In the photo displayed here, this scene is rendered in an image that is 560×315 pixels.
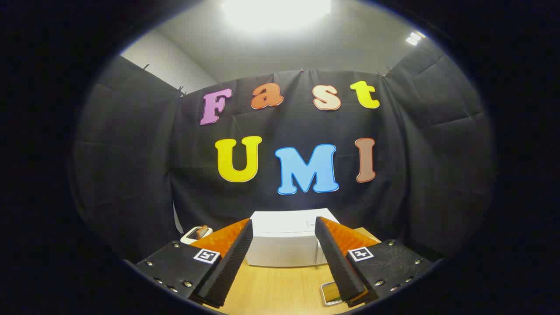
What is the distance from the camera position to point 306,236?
0.45m

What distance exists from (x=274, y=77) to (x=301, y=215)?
108.1 centimetres

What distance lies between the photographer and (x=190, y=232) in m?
0.55

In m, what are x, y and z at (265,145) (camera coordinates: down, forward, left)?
(-0.117, 0.834, 0.108)

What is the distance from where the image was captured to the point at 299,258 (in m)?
0.46

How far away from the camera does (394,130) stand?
2.515ft

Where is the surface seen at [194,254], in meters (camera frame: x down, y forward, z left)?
(0.070, 0.061, 0.060)

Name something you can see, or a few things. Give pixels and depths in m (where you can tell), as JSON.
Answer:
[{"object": "pale wooden bench", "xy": [280, 286]}, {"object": "smaller light", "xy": [412, 40]}, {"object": "white microwave", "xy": [284, 238], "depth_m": 0.459}, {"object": "broad ceiling lamp", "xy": [275, 11]}]

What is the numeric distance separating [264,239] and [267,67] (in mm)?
2544

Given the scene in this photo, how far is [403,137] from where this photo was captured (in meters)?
0.75

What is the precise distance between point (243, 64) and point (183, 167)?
210.8cm

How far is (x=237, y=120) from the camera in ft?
2.86

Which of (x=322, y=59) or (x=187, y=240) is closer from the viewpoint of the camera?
(x=187, y=240)

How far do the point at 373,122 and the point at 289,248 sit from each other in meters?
0.95

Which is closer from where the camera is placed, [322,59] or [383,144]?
[383,144]

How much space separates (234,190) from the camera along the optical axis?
2.704 feet

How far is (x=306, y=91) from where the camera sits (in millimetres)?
854

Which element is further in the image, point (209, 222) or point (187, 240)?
point (209, 222)
